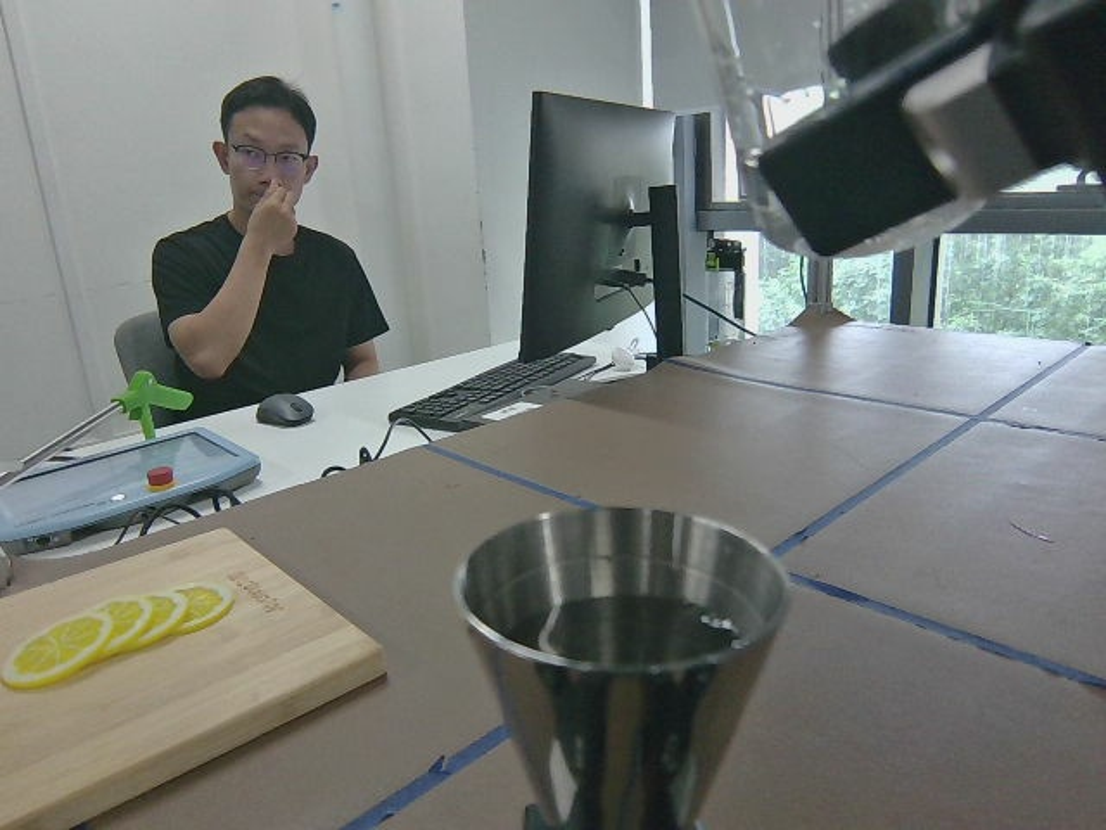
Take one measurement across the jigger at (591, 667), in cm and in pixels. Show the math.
True size ≈ 4.1 cm
Endpoints: (488, 667), (762, 667)
Size in the image = 762 - 488 = 274 px
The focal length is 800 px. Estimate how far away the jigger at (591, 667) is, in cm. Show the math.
Distance from the camera = focal length * true size / size in the image = 800 * 4.1 / 274 = 12.0 cm
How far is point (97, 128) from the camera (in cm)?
223.4
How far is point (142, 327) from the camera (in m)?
1.644
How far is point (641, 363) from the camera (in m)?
1.511
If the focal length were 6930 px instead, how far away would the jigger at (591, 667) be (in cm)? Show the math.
Distance from the camera = focal length * true size / size in the image = 6930 * 4.1 / 274 = 103.7 cm
